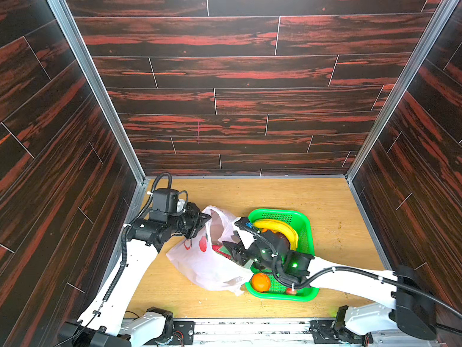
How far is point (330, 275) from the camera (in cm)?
50.7
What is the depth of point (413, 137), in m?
0.806
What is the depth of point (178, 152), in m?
1.116
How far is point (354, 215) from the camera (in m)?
1.089
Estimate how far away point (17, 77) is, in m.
0.560
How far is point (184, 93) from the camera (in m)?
0.879
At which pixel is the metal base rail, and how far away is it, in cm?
(217, 337), 75.4 cm
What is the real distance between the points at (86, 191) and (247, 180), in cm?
76.2
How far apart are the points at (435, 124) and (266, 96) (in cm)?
58.3
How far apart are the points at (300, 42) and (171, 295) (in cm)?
102.5
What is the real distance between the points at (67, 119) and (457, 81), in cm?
122.2
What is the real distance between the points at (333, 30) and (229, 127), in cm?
50.2
